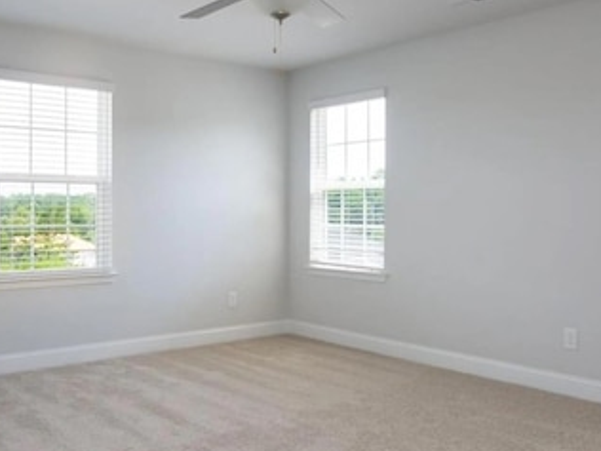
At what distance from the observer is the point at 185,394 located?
435 centimetres

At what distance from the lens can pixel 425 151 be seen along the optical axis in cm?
534

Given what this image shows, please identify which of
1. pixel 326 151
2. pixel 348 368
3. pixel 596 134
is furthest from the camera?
pixel 326 151

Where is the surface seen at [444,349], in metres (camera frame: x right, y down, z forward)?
(1.13, 0.97, 5.22)

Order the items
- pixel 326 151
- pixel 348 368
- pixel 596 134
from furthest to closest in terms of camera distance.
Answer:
pixel 326 151
pixel 348 368
pixel 596 134

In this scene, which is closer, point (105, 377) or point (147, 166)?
point (105, 377)

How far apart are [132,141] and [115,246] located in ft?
2.96

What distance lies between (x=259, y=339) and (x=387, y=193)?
1.87 metres

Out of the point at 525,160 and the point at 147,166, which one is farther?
the point at 147,166

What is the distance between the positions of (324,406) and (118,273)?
7.45 feet

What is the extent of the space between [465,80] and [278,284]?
8.95 feet

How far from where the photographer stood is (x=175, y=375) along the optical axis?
4.85m

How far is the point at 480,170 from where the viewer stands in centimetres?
498

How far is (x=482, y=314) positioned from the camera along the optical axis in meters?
4.97

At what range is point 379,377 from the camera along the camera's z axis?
4859mm

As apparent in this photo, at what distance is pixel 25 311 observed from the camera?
499 cm

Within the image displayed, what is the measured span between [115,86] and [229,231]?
1.69 meters

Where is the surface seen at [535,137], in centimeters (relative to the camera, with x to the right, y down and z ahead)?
(164, -61, 465)

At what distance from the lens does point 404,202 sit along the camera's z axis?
5.51m

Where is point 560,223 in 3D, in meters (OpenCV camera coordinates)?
(1.76, -0.01, 4.52)

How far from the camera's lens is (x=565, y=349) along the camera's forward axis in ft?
14.7

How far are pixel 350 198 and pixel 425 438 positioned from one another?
2.81 m
